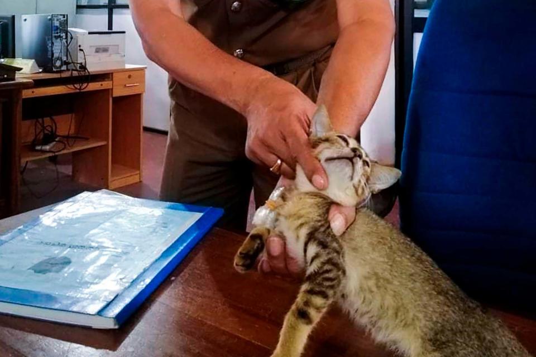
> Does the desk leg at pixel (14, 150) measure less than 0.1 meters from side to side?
yes
